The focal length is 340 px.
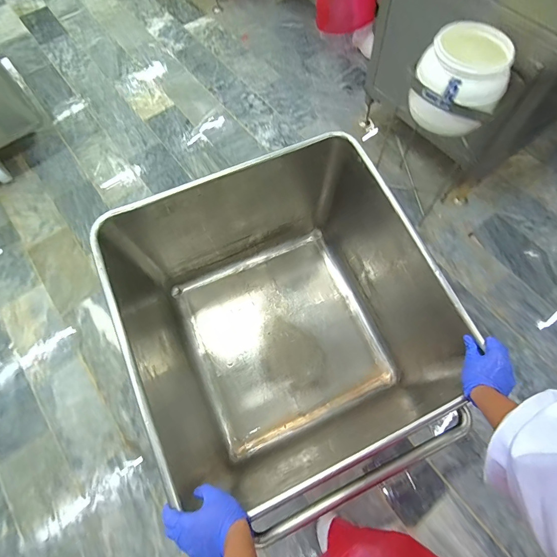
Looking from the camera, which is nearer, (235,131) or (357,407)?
(357,407)

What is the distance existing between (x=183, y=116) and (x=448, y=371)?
1899 millimetres

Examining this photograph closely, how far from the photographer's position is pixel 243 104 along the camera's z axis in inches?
78.48

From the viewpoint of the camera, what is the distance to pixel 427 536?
1116mm

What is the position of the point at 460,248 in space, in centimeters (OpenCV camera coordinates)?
(83.3, -13.8, 152.8)

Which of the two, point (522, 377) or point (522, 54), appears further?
point (522, 377)

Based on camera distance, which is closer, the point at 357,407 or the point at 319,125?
the point at 357,407

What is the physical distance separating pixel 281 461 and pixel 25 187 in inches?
73.67

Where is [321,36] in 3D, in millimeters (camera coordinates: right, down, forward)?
(278, -1561, 2172)

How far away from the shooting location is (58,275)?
1.60 metres

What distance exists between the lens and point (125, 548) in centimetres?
114.9

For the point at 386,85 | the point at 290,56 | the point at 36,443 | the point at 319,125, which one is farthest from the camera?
the point at 290,56

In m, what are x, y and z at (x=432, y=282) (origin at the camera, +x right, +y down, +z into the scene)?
(0.336, 0.008, 0.732)

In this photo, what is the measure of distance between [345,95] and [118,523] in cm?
227.5

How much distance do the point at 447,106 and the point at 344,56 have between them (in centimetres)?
145.8

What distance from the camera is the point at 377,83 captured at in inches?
62.82

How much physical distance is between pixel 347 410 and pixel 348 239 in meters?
0.56

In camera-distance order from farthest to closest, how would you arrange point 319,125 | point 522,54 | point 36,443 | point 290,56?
point 290,56 > point 319,125 > point 36,443 > point 522,54

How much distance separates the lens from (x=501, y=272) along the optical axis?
4.864 ft

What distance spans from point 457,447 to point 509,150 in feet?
3.90

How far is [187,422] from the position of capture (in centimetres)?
84.7

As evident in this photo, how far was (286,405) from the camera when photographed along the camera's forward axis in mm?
1122

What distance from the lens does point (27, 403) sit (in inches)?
53.63
